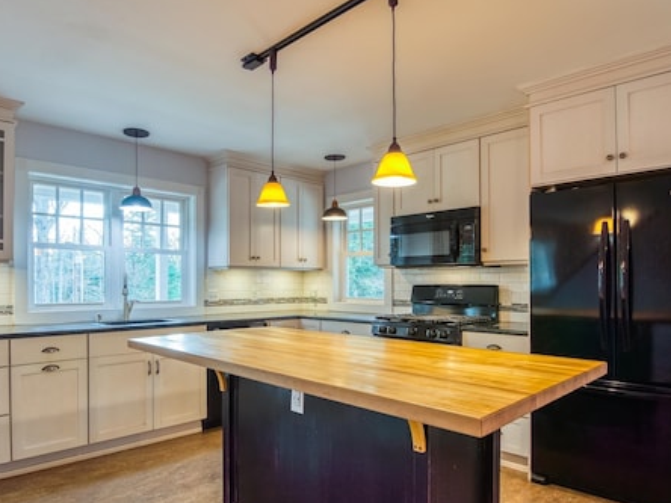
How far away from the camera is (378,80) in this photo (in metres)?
3.06

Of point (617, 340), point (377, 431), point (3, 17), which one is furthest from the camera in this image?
point (617, 340)

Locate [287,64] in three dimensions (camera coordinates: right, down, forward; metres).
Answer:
(-0.27, -1.04, 2.78)

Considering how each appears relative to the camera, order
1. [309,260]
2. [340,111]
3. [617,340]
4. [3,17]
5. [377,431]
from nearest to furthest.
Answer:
1. [377,431]
2. [3,17]
3. [617,340]
4. [340,111]
5. [309,260]

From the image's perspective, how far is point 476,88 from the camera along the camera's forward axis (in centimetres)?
321

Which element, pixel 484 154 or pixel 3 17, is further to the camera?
pixel 484 154

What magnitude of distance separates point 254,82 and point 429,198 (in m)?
1.77

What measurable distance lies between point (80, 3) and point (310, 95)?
4.88 feet

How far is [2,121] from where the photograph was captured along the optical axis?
323 cm

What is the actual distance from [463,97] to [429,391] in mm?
2472

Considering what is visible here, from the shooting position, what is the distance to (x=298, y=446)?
2.07 m

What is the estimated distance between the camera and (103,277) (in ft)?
13.2

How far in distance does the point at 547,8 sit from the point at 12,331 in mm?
3485

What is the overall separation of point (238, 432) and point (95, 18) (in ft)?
6.73

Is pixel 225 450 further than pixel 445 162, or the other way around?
pixel 445 162

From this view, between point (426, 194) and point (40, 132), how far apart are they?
10.0ft

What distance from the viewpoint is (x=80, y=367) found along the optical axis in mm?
3265

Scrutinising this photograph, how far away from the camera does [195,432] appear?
3.91 meters

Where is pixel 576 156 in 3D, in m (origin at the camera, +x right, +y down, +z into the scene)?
(1.40, -0.55, 3.01)

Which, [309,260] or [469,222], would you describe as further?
[309,260]

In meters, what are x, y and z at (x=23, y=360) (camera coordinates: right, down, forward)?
(-1.98, 0.69, 3.02)

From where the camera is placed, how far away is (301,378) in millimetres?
1587

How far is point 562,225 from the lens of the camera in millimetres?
3025
